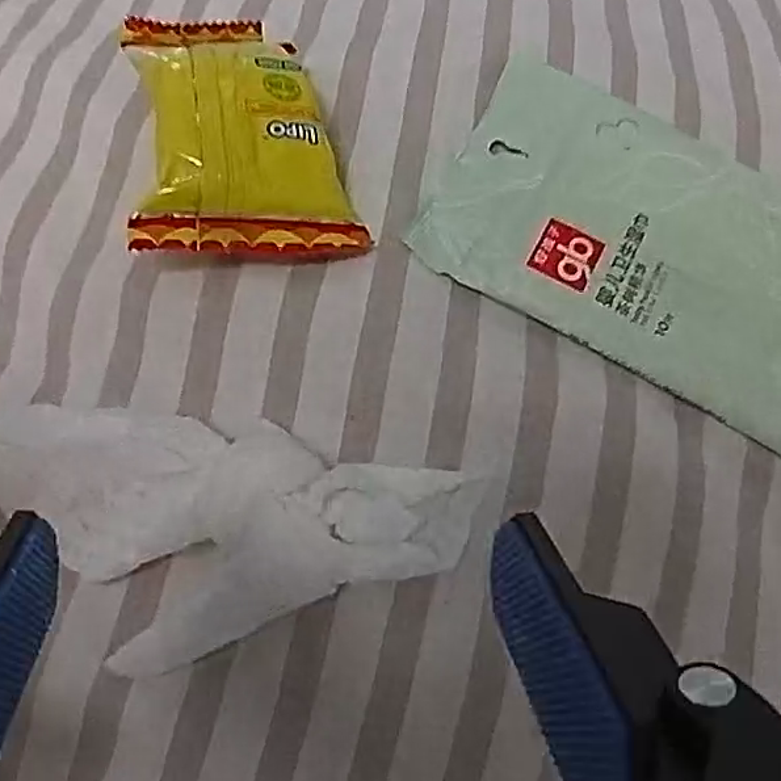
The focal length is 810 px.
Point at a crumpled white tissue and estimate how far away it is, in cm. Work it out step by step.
Pixel: (250, 515)
Endpoints: (217, 650), (244, 423)
Apparent size = √((244 - 217)² + (650 - 423)²) = 229 px
Real size ≈ 5.7 cm
Distance = focal length · real size / apparent size = 810 · 5.7 / 229 = 20.2 cm
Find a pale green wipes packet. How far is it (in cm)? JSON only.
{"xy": [662, 265], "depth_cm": 20.6}
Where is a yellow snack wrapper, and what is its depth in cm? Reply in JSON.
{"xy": [242, 142], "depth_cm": 21.4}
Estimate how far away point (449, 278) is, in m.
0.217
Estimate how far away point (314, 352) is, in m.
0.210
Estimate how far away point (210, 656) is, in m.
0.183
